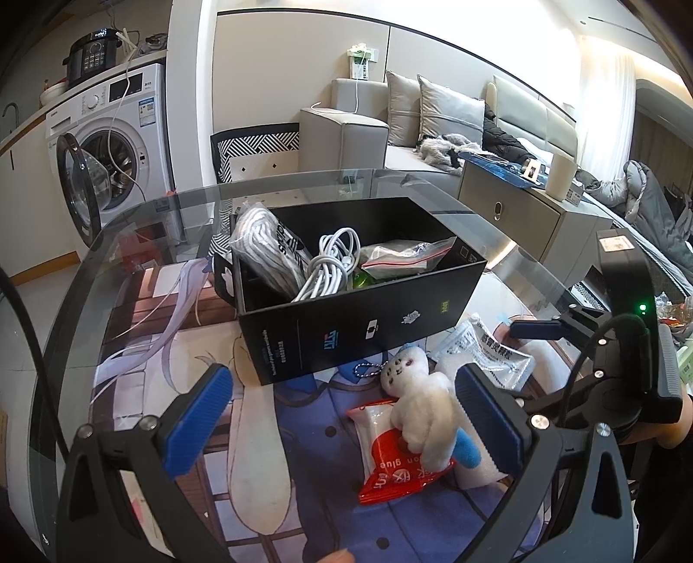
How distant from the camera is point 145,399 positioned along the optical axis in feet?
0.48

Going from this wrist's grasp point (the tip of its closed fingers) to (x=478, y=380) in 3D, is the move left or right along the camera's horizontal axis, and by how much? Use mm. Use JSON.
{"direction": "right", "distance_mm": 52}

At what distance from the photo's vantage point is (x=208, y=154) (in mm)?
1090

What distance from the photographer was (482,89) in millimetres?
1437

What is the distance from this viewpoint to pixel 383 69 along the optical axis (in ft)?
4.04

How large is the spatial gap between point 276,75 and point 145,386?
1.62 metres

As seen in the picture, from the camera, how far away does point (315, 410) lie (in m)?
0.16

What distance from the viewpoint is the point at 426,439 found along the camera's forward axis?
0.355ft

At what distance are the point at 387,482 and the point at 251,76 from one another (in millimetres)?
1697

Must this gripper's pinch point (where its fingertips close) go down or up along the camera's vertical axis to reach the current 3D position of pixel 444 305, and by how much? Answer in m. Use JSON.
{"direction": "up", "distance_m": 0.021}

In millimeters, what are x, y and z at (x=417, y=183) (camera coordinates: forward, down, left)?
(560, -238, -166)

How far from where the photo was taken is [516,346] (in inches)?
8.44

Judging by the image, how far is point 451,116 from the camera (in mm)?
1124

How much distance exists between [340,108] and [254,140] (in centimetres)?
53.3

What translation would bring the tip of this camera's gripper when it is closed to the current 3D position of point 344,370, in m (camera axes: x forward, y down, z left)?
(0.059, 0.026, 0.000)

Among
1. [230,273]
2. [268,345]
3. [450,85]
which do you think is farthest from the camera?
[450,85]

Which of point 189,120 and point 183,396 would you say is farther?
point 189,120

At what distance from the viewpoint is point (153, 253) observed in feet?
0.92

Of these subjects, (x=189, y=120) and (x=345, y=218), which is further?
(x=189, y=120)

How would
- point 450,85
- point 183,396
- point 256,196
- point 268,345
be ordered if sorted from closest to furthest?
point 183,396 → point 268,345 → point 256,196 → point 450,85

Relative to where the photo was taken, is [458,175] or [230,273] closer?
[230,273]

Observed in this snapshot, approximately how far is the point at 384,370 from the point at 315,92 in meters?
1.64

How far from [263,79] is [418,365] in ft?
5.35

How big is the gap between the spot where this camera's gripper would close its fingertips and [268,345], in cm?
4.7

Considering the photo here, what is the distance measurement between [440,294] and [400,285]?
0.146 feet

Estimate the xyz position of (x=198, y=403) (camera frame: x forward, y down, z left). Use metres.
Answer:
(0.076, 0.040, 0.051)

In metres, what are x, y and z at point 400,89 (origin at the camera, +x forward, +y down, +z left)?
(1.151, -1.099, -0.308)
